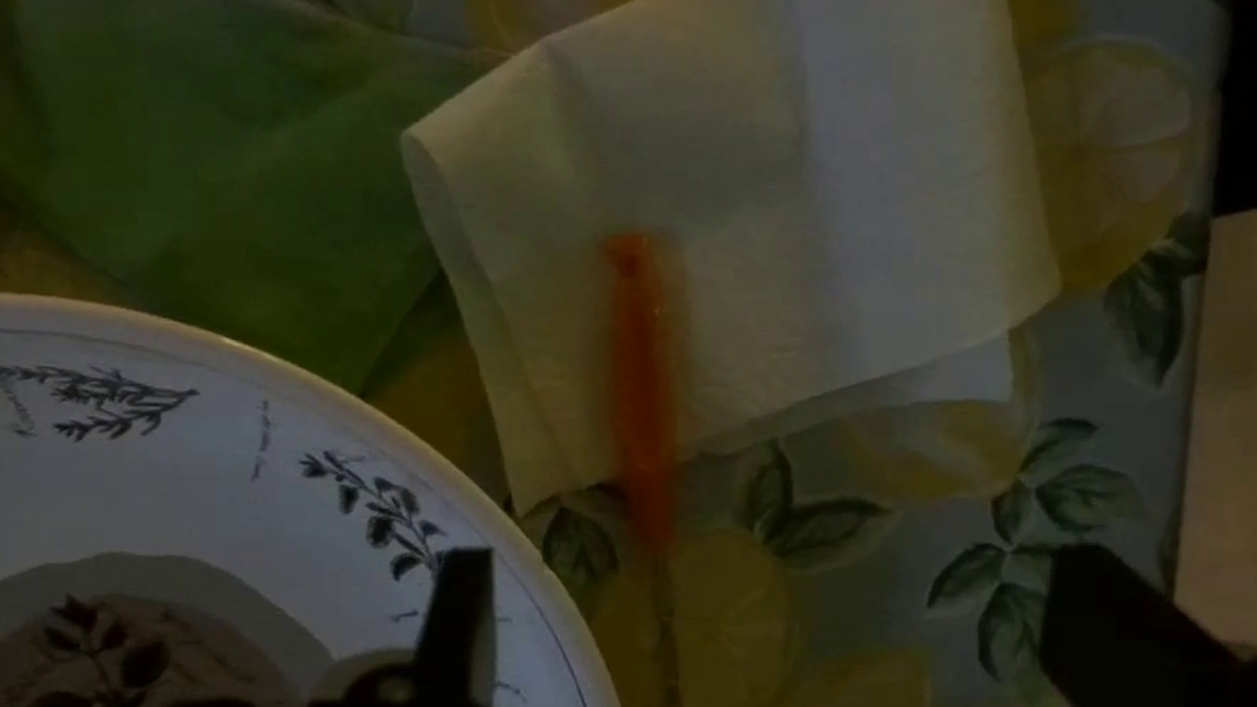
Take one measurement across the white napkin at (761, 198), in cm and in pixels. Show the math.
Real span: about 17.6 cm
Edge pixels: (448, 272), (1030, 135)
Span in pixels = sqrt((1030 - 448)^2 + (272 - 135)^2) = 598 px
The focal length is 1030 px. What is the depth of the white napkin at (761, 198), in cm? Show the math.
Depth = focal length * real span / span in pixels = 1030 * 17.6 / 598 = 30.3 cm
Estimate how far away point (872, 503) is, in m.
0.353
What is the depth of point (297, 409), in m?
0.268
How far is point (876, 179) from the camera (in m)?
0.307
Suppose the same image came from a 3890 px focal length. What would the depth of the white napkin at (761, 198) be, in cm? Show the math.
Depth = focal length * real span / span in pixels = 3890 * 17.6 / 598 = 114.5 cm
